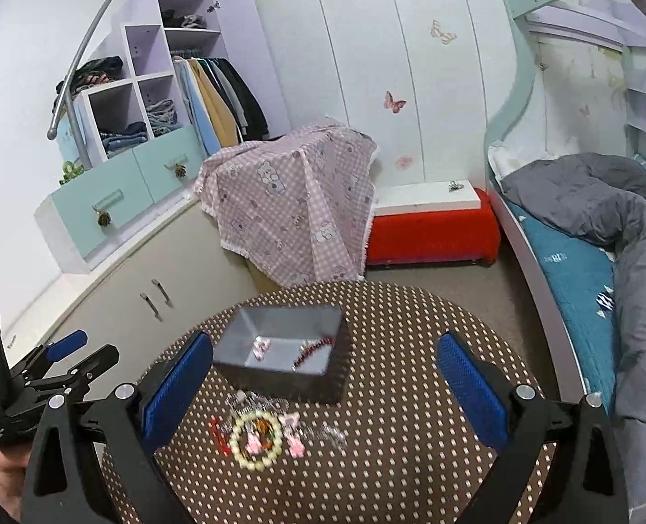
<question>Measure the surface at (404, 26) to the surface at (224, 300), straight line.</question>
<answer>approx. 161.8 cm</answer>
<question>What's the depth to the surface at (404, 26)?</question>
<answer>approx. 102.7 cm</answer>
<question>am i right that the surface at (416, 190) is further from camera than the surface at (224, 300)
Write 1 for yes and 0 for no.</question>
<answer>1</answer>
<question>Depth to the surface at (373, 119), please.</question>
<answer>approx. 139.6 cm</answer>
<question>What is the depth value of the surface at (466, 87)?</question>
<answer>approx. 113.4 cm</answer>
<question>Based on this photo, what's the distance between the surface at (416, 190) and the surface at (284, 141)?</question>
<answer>approx. 75.1 cm</answer>
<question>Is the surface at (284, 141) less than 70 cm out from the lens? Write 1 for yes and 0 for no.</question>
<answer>0</answer>
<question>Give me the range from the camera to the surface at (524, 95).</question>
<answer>approx. 101.6 cm</answer>
